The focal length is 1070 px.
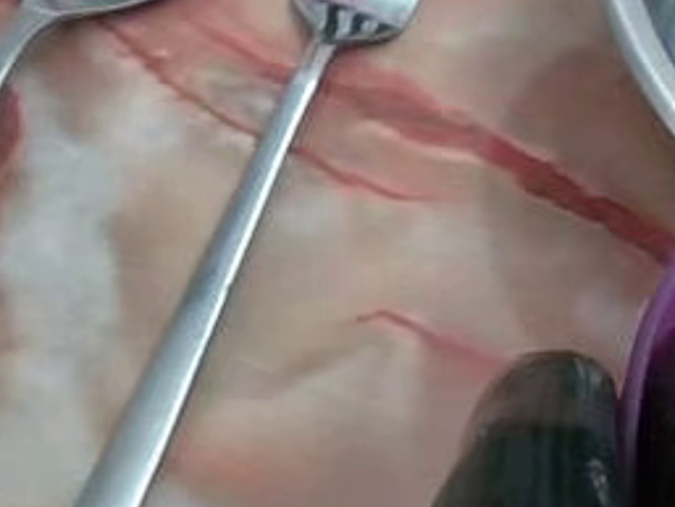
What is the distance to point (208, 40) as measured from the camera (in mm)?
202

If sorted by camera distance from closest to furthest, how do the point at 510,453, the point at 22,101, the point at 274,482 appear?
the point at 510,453 → the point at 274,482 → the point at 22,101

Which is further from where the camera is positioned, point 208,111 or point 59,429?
point 208,111

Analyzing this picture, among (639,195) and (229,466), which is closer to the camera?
(229,466)

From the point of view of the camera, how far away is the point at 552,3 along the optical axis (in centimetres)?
21.6

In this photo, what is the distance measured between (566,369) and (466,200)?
4.26 inches

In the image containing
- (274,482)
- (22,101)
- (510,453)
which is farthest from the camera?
(22,101)

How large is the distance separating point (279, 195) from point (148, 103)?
0.091ft

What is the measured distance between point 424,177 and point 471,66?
2.8 centimetres

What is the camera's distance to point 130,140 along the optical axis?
7.43 inches

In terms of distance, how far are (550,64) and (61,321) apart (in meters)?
0.102

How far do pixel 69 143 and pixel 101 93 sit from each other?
1.2 centimetres

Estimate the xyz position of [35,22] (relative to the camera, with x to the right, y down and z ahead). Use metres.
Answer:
(-0.049, -0.038, 0.194)

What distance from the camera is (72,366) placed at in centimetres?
16.7

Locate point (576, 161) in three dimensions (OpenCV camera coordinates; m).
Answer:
(0.045, -0.017, 0.197)

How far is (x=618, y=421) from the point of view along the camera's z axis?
85 mm

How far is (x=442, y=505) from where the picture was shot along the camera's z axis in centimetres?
7.4

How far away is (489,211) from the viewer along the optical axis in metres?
0.190

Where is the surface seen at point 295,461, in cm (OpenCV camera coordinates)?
(-0.6, 3.1, 16.2)

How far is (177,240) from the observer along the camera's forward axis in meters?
0.180

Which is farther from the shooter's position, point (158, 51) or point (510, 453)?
point (158, 51)

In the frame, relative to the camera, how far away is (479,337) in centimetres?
17.7

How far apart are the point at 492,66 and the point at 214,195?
6.0 centimetres
